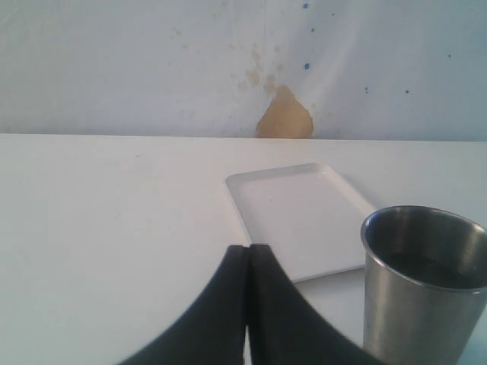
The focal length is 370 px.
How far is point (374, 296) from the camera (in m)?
0.25
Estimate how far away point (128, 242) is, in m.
0.46
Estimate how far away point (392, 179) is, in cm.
60.1
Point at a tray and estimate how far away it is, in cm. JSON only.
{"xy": [300, 216], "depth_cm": 51.2}
